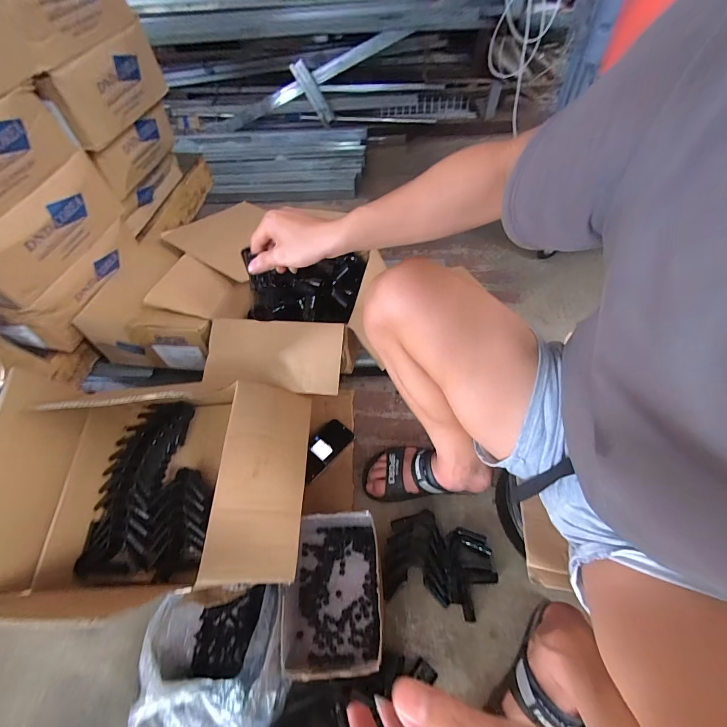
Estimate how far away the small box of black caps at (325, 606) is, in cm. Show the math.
Edge pixels: (332, 514), (331, 679)
Actual size: about 27.4 cm
Apparent size = sqrt((332 - 331)^2 + (679 - 514)^2) = 165 px
Focal length: about 350 px
Depth = focal length * actual size / apparent size = 350 * 27.4 / 165 = 58.1 cm
